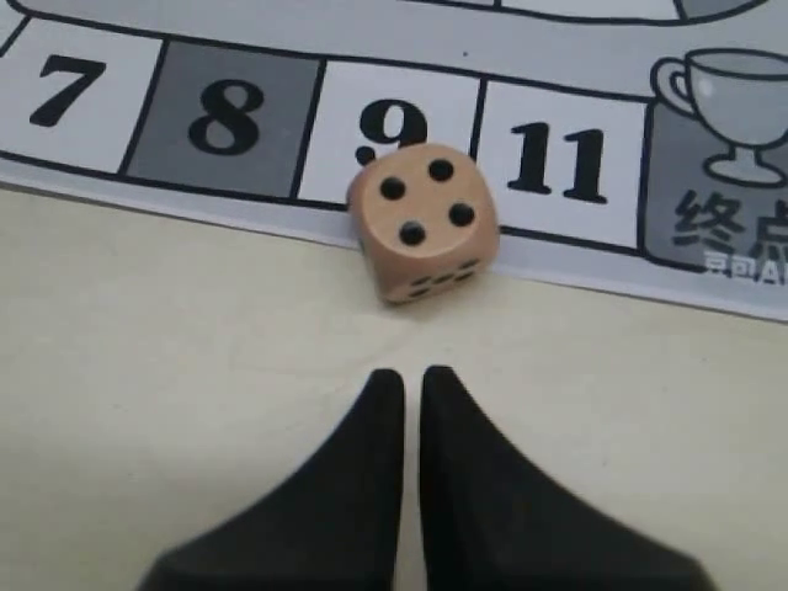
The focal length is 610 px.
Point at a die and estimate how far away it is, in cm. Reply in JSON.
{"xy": [421, 222], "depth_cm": 13.0}
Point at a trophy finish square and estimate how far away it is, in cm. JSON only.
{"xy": [727, 172], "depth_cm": 16.4}
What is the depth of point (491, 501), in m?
0.07
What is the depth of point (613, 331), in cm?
15.0
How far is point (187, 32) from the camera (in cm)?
17.9
